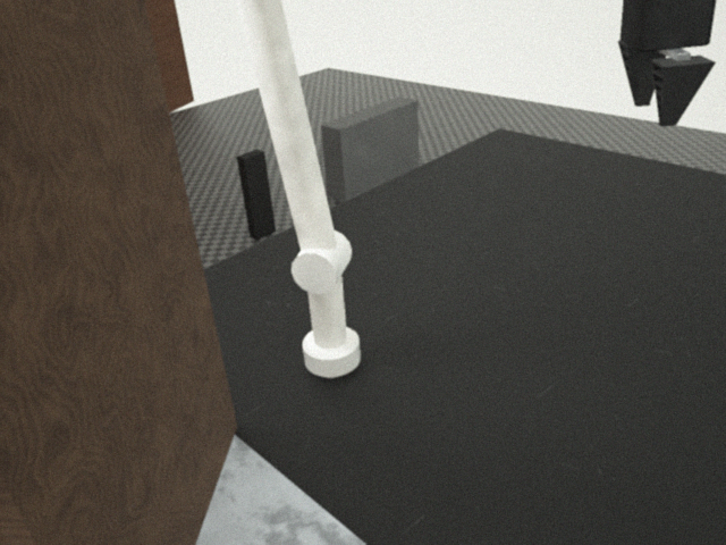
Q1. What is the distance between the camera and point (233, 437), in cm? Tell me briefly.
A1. Maybe 69.1 cm.

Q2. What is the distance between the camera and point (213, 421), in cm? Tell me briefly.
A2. Maybe 62.9 cm.

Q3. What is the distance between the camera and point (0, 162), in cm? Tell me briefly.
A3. Maybe 31.7 cm.

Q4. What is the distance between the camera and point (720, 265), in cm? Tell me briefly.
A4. Maybe 94.2 cm.

